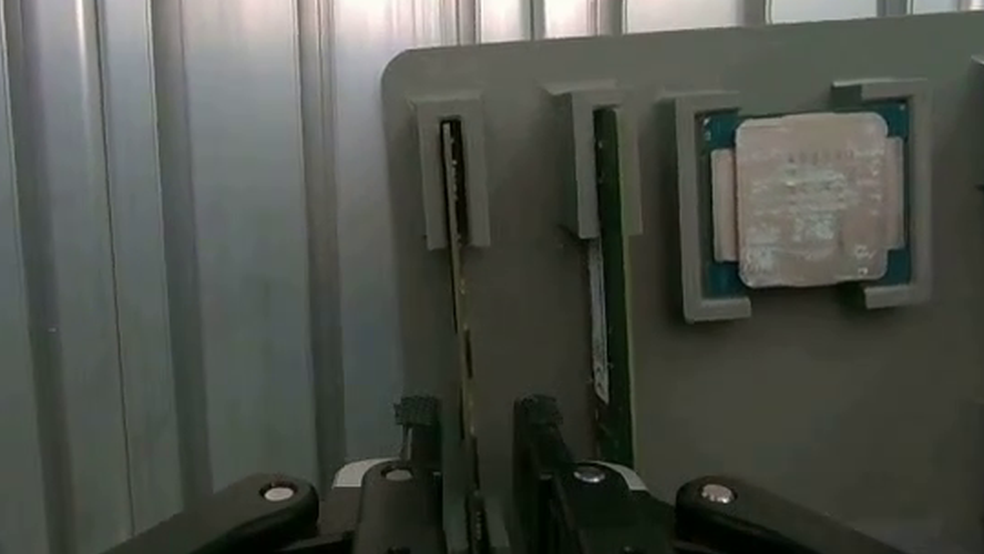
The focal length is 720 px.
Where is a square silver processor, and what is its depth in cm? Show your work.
Pixel: (819, 184)
Edge pixels: (815, 113), (822, 284)
Apparent size = √((822 - 815)² + (284 - 113)²) = 171 px
Actual size ≈ 4.3 cm
Depth = focal length · actual size / apparent size = 720 · 4.3 / 171 = 18.1 cm
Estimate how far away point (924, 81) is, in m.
0.177
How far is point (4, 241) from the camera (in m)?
0.197
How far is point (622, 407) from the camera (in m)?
0.172
